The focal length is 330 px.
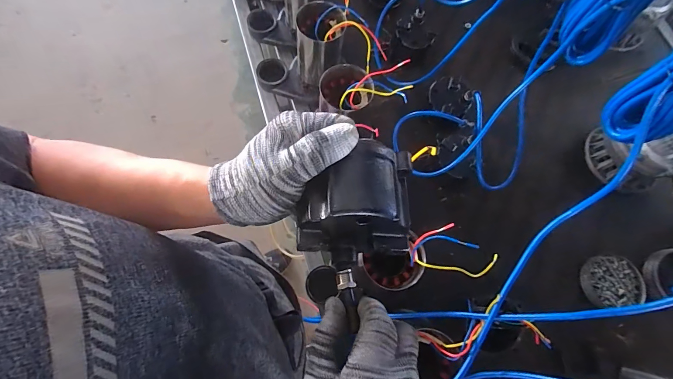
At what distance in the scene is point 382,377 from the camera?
0.708 ft

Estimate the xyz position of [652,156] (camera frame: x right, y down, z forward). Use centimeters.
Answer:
(59.3, -6.2, 62.8)

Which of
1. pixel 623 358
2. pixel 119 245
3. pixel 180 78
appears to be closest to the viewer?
pixel 119 245

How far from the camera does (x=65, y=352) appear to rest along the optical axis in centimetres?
17.4

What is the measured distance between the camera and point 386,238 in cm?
27.1

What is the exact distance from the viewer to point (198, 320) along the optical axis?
272mm

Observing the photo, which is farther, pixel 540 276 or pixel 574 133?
pixel 574 133

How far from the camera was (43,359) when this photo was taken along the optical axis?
0.165 meters

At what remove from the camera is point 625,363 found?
59.4cm

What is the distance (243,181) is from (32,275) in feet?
0.425

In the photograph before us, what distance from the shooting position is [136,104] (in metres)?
1.616

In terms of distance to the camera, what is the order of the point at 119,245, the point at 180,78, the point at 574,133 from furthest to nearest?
the point at 180,78
the point at 574,133
the point at 119,245

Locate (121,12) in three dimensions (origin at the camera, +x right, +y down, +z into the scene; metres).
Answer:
(-1.110, -0.916, 1.732)

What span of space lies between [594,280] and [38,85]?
2210 mm

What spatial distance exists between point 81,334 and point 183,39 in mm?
1857

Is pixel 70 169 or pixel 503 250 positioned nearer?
pixel 70 169

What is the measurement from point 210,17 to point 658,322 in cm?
204.8

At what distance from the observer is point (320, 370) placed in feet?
0.804

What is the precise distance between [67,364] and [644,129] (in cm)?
50.5

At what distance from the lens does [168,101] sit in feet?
5.356

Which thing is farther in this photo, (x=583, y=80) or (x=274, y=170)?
(x=583, y=80)

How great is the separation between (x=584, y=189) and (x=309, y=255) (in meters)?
0.604

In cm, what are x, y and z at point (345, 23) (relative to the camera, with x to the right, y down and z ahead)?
(1.6, -29.0, 58.5)
